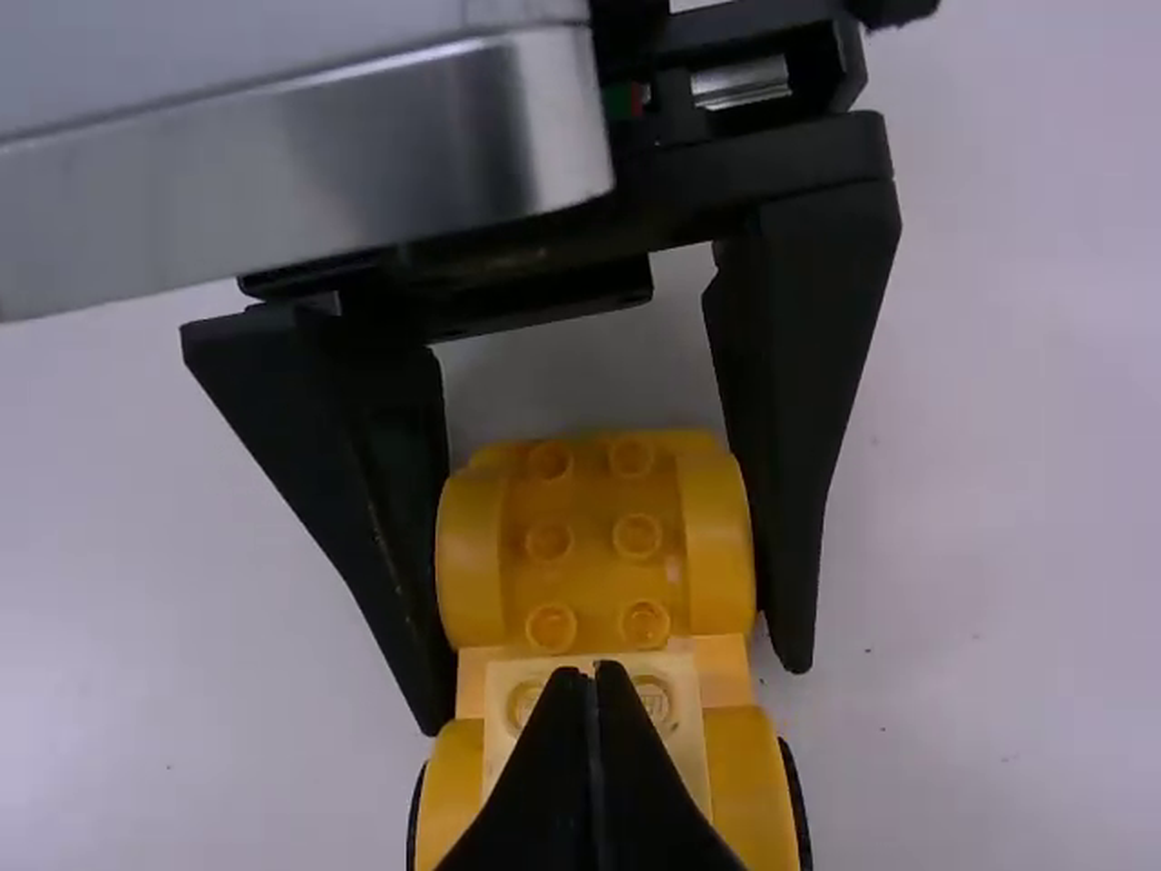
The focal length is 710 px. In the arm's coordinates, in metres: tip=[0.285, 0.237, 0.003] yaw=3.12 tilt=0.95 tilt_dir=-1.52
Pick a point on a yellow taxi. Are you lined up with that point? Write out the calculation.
Yellow taxi: pixel (597, 547)
Going straight down, the gripper lands at: (611, 740)
Gap right in the image ≈ 0.001 m
Gap up in the image ≈ 0.024 m
Image right, in the arm's axes = (cos(yaw), sin(yaw)) = (cos(3.12), sin(3.12)) = (-1.000, 0.022)
Image up, in the arm's axes = (-sin(yaw), cos(yaw)) = (-0.022, -1.000)
Move = gap right * image right + gap up * image up = 0.001 * (-1.000, 0.022) + 0.024 * (-0.022, -1.000) = (-0.002, -0.024) m
Target = tip + move = (0.285, 0.237) + (-0.002, -0.024) = (0.283, 0.213) m
Distance to move = sqrt((-0.002)^2 + (-0.024)^2) = 0.024 m
Lined up (within 0.02 m)? 0.024 >= 0.02, so no
